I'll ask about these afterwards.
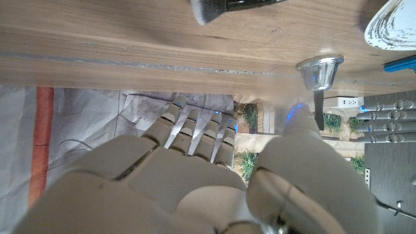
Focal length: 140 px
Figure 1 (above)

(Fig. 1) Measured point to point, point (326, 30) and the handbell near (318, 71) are 0.103 m apart.
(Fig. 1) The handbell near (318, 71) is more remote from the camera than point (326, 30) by 0.086 m.
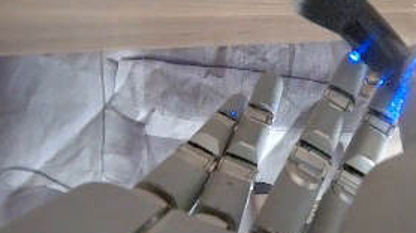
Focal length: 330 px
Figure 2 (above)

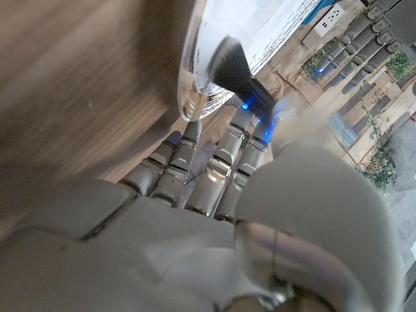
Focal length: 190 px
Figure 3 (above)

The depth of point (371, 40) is 0.324 m.
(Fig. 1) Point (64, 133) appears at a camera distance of 0.476 m.
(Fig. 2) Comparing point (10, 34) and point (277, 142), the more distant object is point (277, 142).
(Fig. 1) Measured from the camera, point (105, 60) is 0.262 m away.
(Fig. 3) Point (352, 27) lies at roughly 0.327 m from the camera.
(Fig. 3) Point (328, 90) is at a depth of 0.748 m.
